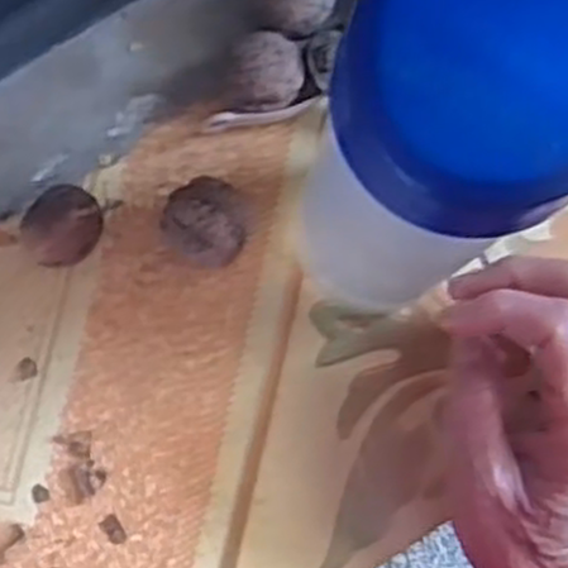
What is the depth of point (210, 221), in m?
0.40
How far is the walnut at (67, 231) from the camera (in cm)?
41.2
